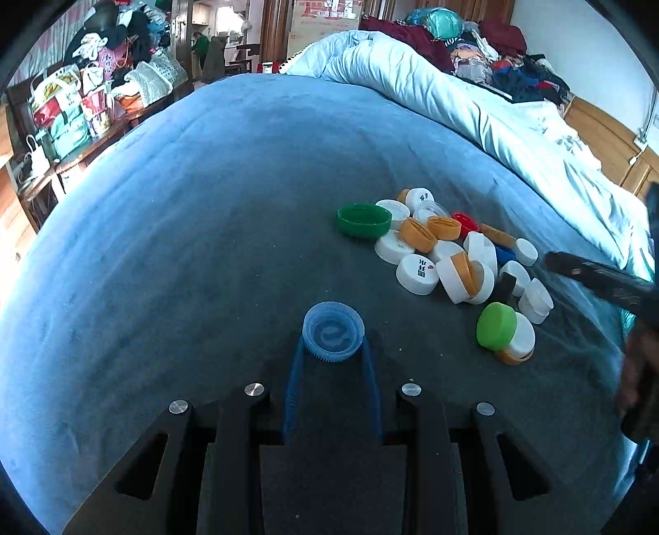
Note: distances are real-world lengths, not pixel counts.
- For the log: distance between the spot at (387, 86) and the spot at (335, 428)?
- Around 0.866 m
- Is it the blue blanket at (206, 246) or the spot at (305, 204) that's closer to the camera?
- The blue blanket at (206, 246)
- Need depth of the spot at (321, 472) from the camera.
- Around 0.085 m
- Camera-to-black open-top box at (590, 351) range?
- Black open-top box not found
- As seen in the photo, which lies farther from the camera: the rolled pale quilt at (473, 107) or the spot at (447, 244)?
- The rolled pale quilt at (473, 107)
